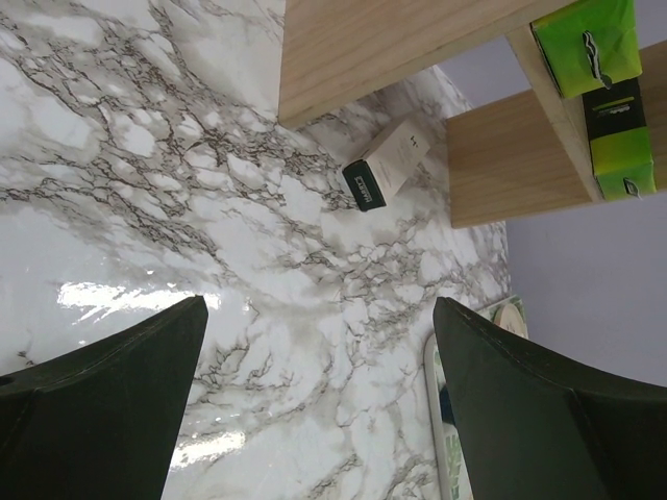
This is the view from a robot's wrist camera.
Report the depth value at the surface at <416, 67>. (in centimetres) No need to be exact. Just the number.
30
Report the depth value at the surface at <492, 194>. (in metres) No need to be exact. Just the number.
0.64
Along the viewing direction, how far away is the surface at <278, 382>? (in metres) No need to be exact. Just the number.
0.34
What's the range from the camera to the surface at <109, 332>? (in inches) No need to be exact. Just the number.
10
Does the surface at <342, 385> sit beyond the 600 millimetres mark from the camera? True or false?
false
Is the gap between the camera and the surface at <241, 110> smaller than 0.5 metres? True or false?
true
